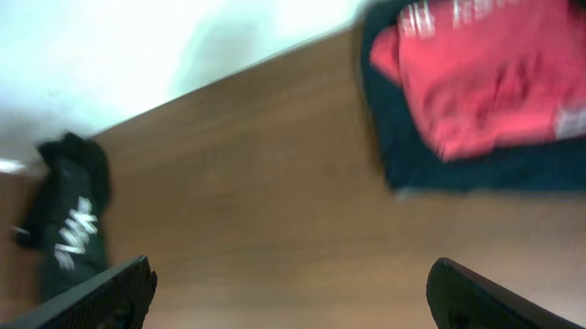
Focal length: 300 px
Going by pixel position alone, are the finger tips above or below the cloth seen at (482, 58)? below
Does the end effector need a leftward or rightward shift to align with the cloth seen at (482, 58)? right
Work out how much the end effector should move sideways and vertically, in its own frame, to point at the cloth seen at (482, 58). right 23.5 cm; up 3.9 cm
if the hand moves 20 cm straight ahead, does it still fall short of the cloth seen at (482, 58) yes
